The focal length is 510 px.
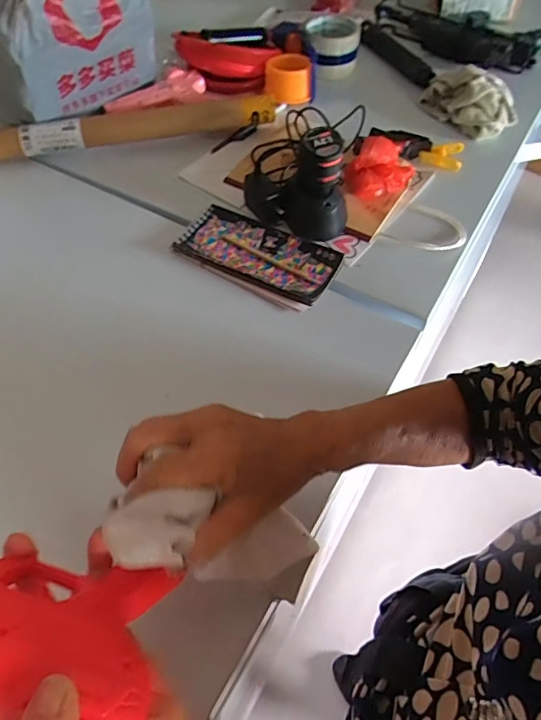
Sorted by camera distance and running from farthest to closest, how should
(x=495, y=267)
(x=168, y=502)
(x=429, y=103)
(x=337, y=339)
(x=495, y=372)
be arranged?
(x=495, y=267) → (x=429, y=103) → (x=337, y=339) → (x=495, y=372) → (x=168, y=502)

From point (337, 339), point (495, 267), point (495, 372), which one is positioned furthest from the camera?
point (495, 267)

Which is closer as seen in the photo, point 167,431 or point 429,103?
point 167,431

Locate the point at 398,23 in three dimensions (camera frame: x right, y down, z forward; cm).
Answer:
(22.6, -59.3, 89.8)

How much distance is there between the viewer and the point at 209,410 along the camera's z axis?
0.33 metres

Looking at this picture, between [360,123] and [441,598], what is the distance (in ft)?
1.91

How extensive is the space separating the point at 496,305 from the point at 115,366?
4.718 feet

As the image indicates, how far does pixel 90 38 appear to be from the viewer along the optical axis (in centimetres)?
63.7

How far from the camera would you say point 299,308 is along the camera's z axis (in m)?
0.54

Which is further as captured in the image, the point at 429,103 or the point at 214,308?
the point at 429,103

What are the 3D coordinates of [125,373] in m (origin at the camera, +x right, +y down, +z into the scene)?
(-0.148, 0.014, 0.519)

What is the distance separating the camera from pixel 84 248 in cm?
56.4

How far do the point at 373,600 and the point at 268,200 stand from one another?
1005 millimetres

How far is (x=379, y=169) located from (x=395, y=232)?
0.08 meters

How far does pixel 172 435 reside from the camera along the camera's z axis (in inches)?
12.01

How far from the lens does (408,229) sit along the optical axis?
24.11 inches

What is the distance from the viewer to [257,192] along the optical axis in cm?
59.3

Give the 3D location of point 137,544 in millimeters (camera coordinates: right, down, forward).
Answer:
(-69, 96, 265)

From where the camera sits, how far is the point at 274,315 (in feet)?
1.77

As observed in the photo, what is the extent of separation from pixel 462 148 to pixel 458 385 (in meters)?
0.43

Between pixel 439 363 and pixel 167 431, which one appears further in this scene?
pixel 439 363

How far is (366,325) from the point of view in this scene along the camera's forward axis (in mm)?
535

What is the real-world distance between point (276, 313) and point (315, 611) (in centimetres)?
90.8
